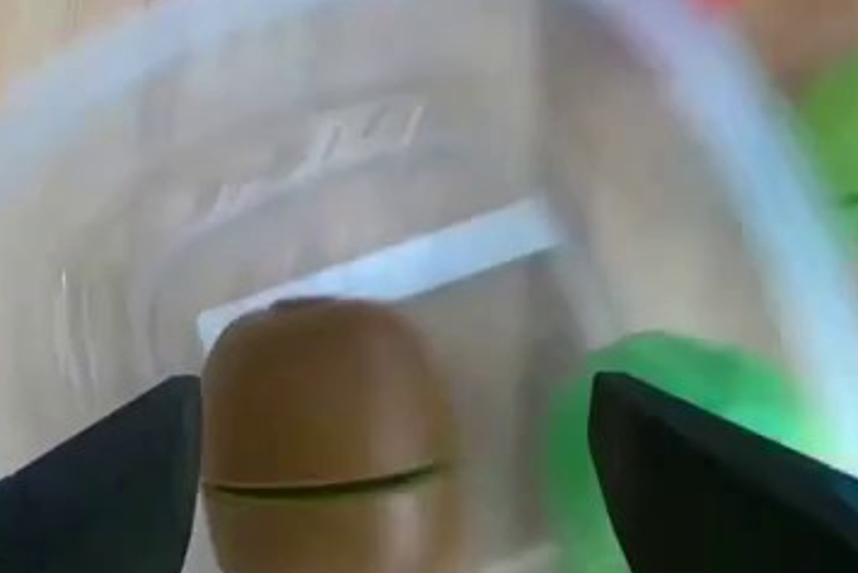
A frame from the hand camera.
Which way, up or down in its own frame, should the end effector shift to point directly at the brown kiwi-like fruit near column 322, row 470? down
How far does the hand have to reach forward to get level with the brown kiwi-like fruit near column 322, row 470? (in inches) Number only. 0.7
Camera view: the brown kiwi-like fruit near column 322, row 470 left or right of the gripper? left
